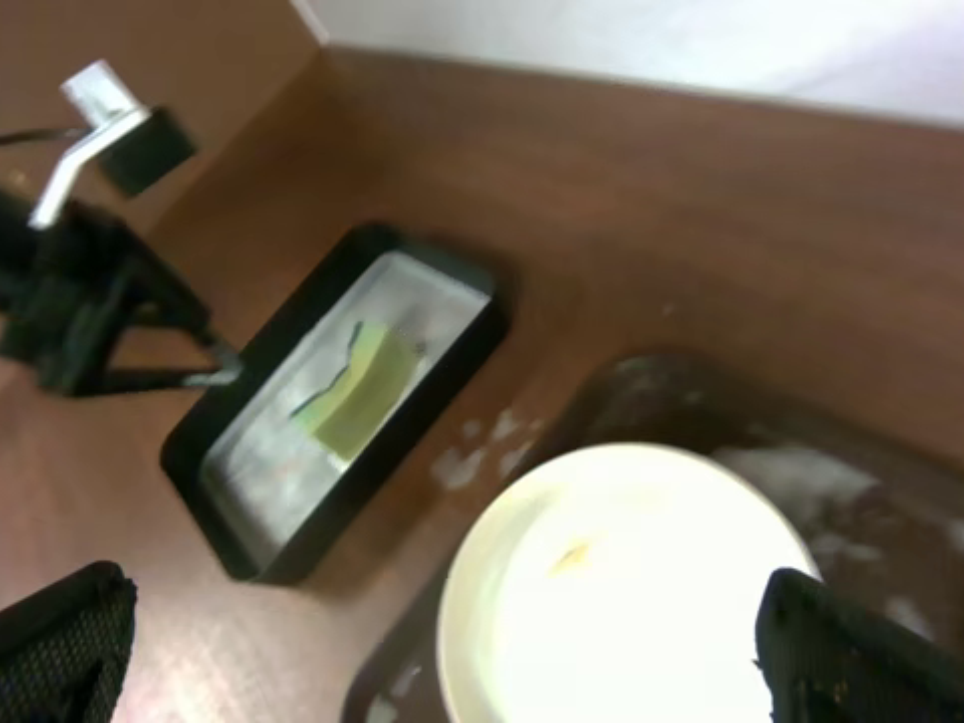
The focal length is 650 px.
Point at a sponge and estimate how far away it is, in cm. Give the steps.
Location: (342, 414)
Opposite edges: (320, 443), (398, 333)
Size in pixels = √((398 - 320)² + (443 - 333)²) = 135 px
Actual size ≈ 9.4 cm
Distance from the camera = focal length · actual size / size in pixels = 650 · 9.4 / 135 = 45.3 cm
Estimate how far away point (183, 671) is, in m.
0.450
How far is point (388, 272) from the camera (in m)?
0.571
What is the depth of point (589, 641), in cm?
33.0
